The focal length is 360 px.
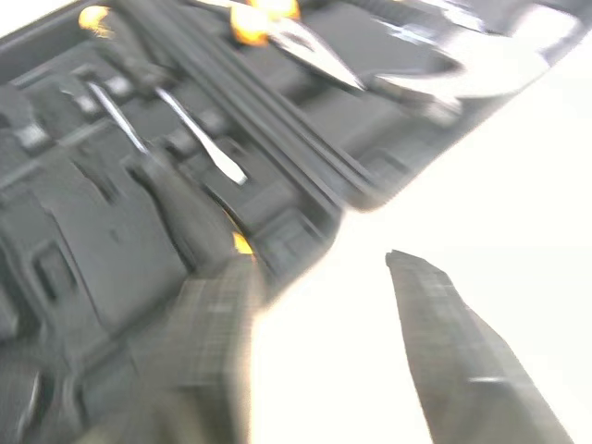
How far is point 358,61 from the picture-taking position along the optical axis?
7.32 inches

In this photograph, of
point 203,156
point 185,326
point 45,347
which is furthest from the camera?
point 203,156

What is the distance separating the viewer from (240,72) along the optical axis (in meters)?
0.190

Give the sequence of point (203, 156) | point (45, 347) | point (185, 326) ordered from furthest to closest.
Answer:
1. point (203, 156)
2. point (45, 347)
3. point (185, 326)

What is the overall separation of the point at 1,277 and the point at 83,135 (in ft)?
0.266

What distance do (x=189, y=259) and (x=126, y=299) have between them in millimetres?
30

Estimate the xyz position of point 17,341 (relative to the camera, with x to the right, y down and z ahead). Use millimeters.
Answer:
(-118, 49, 150)

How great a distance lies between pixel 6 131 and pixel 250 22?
0.150m

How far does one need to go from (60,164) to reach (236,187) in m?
0.094

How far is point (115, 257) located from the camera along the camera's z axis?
0.157 metres

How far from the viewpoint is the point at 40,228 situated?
175 mm

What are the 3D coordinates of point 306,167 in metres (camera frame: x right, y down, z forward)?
(0.004, -0.026, 0.164)

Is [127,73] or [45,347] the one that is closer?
[45,347]

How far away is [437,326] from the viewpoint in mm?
67

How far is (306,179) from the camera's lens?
0.164 metres

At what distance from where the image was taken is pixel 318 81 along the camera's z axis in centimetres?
18.9

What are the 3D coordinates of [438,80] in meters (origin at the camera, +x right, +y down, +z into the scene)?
(0.066, -0.068, 0.167)

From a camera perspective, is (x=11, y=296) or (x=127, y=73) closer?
(x=11, y=296)

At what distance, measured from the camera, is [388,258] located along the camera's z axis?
3.84 inches

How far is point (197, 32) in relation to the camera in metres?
0.204

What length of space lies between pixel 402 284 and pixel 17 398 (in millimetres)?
153

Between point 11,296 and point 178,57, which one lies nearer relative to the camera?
point 11,296
